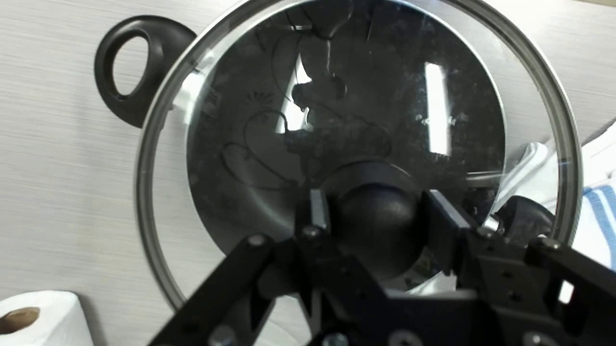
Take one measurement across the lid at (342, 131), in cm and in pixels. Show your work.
Actual span: about 23.8 cm
Edge pixels: (137, 167), (563, 94)
Span in the image = sqrt((563 - 137)^2 + (167 - 94)^2) = 432 px
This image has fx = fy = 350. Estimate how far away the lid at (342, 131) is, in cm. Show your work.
Depth = focal length * actual span / span in the image = 350 * 23.8 / 432 = 19.3 cm
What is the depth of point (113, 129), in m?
0.36
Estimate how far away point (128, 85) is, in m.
0.35
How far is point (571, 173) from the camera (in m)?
0.20
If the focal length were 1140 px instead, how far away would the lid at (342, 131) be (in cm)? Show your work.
Depth = focal length * actual span / span in the image = 1140 * 23.8 / 432 = 62.8 cm
